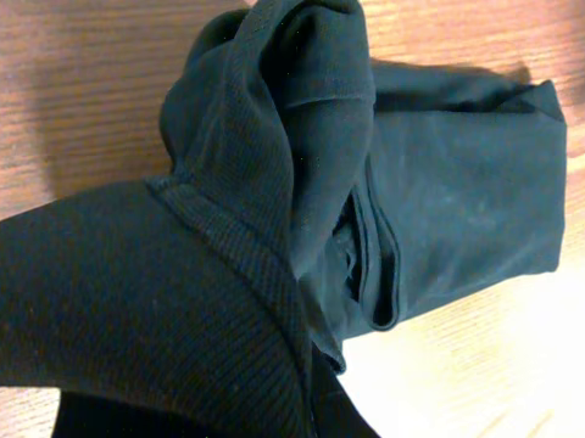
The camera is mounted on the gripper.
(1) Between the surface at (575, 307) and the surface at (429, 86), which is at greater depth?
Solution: the surface at (575, 307)
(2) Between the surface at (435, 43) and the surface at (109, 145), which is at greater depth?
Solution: the surface at (435, 43)
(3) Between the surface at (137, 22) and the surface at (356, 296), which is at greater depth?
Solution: the surface at (356, 296)
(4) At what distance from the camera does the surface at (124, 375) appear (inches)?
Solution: approx. 2.6 in
